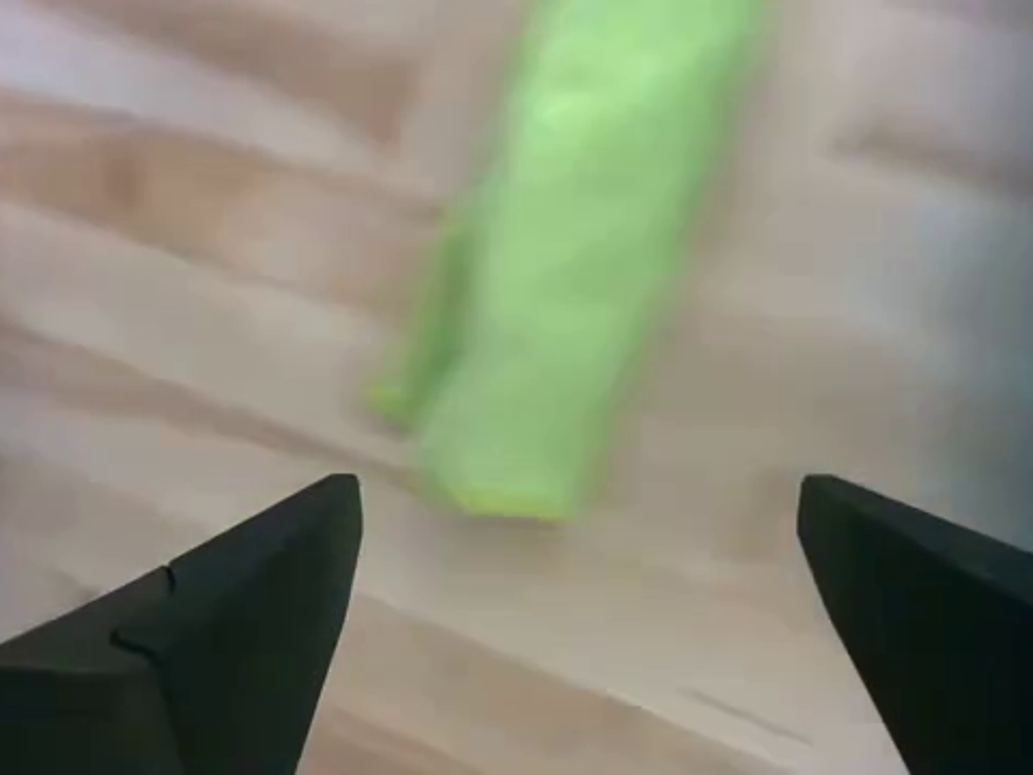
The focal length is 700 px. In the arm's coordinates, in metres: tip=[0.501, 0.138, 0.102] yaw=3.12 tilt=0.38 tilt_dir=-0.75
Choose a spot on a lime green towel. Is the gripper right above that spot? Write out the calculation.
Lime green towel: at (564, 235)
Where the gripper would land: (677, 411)
Error right in the image ≈ -0.029 m
Error up in the image ≈ 0.051 m
Image right, in the arm's axes = (cos(yaw), sin(yaw)) = (cos(3.12), sin(3.12)) = (-1.000, 0.022)
Image up, in the arm's axes = (-sin(yaw), cos(yaw)) = (-0.022, -1.000)
Move = error right * image right + error up * image up = -0.029 * (-1.000, 0.022) + 0.051 * (-0.022, -1.000) = (0.028, -0.052) m
New position = tip + move = (0.501, 0.138) + (0.028, -0.052) = (0.529, 0.086) m
Length of the move = sqrt(0.028^2 + (-0.052)^2) = 0.059 m
Lined up (within 0.02 m)? 0.059 >= 0.02, so no
